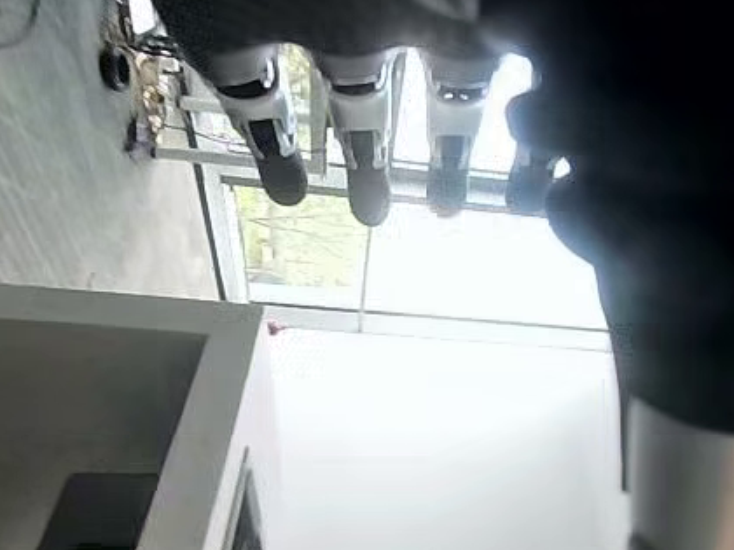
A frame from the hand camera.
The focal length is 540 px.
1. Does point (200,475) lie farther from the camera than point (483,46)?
yes
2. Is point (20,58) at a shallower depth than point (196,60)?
no
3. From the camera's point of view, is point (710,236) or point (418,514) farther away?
point (418,514)
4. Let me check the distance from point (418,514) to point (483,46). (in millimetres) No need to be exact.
2420 millimetres
